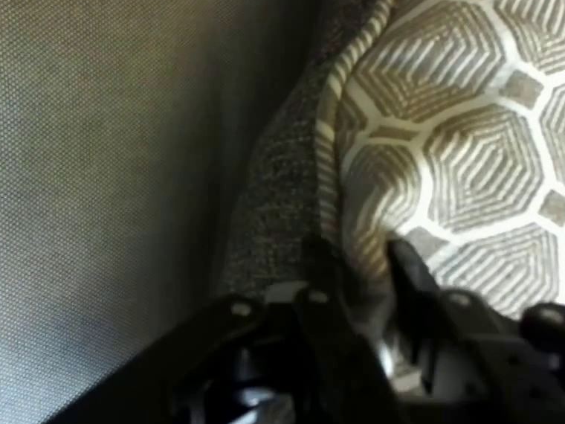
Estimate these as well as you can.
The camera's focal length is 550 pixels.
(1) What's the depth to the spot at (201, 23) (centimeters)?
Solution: Around 25.2 cm
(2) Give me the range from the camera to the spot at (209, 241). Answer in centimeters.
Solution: Around 26.1 cm
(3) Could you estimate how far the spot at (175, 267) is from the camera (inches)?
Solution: Around 9.7 in
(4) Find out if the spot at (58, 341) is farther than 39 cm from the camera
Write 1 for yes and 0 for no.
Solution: 0
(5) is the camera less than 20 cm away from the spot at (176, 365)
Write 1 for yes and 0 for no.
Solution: 1
